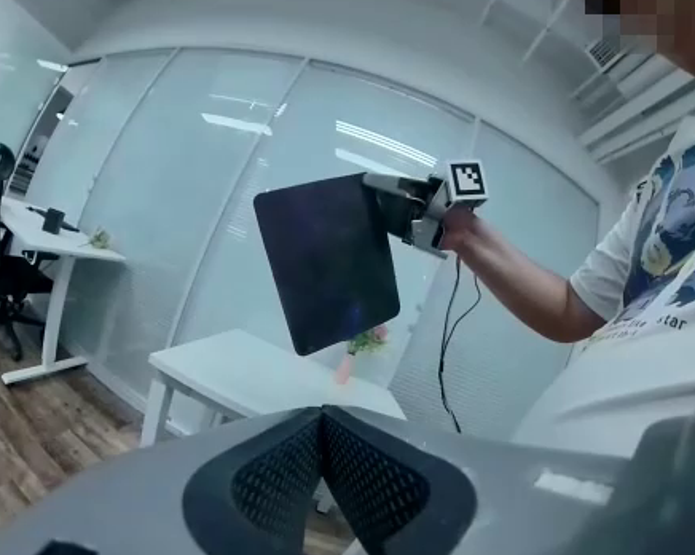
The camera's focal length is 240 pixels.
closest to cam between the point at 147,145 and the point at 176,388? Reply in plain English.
Between the point at 176,388 and the point at 147,145, the nearer to the camera turns out to be the point at 176,388.
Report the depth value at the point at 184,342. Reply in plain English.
In this image, the depth of the point at 184,342 is roughly 114.5 cm.
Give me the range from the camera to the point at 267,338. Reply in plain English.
The range from the camera to the point at 267,338 is 117.7 cm.
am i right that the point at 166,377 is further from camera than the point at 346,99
no
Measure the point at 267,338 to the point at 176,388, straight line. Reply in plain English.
The point at 267,338 and the point at 176,388 sit about 63.8 cm from each other.
